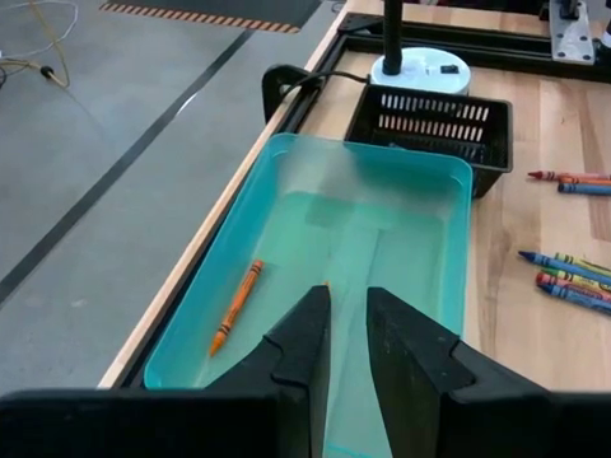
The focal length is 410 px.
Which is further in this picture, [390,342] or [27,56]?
[27,56]

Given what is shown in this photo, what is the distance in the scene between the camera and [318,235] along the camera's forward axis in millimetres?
392

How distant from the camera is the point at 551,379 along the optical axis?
295 millimetres

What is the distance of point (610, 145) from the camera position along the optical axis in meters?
0.451

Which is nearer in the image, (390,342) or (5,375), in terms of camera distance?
(390,342)

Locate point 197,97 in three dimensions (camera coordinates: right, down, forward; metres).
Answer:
(-0.540, -0.661, 2.079)

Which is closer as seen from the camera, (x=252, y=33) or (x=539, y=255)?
(x=539, y=255)

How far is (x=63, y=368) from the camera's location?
1205 mm

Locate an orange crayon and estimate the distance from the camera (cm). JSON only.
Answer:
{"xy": [234, 305], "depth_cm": 33.9}

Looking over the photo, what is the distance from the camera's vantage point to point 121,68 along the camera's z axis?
2.323 m

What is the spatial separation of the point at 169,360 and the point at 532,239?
1.071 feet

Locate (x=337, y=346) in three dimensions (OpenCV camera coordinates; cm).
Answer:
(2.5, 9.2, 32.2)

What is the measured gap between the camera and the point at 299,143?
0.390 m

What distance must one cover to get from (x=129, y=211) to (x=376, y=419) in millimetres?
1515

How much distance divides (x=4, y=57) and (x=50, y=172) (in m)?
1.193

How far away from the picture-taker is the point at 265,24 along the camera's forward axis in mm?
2546

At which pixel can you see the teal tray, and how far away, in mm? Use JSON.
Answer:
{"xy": [435, 255], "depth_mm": 371}

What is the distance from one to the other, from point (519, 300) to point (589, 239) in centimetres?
10.4

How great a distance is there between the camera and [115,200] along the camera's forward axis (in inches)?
64.84
